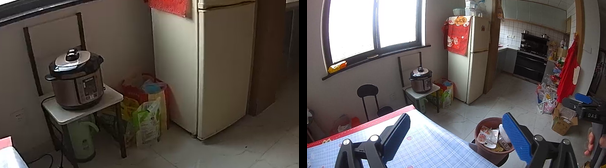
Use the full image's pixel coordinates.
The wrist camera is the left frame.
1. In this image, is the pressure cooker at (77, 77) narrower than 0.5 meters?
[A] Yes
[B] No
[A]
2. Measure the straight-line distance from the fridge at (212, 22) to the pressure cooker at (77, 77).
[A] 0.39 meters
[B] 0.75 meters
[B]
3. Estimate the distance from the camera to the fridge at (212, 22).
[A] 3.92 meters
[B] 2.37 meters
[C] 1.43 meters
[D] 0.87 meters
[C]
